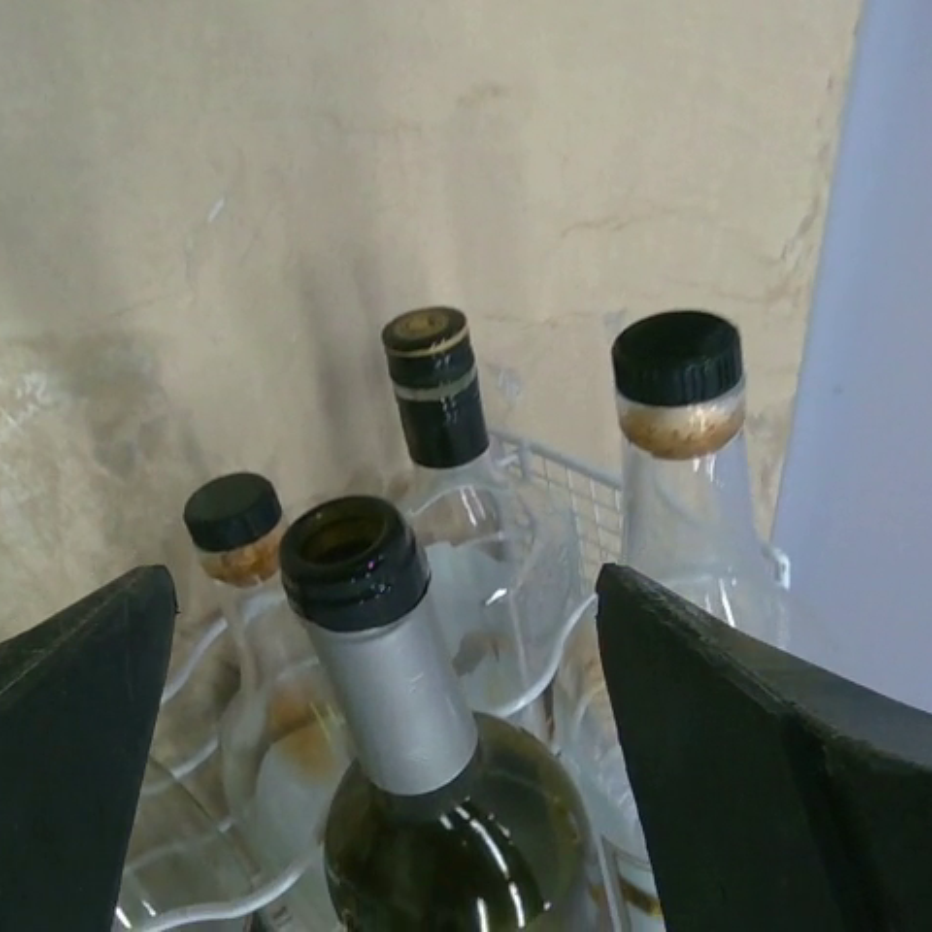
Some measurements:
Prompt: In a mirror-image copy of this photo, is the black cap @ (674, 354) to the right or left of the wine bottle @ (457, 835)?
Response: left

Prompt: Putting the wine bottle @ (457, 835) and the black cap @ (674, 354) in a lunchbox without changing their sideways order in the image, on which side does the black cap @ (674, 354) end up: left or right?
Response: right

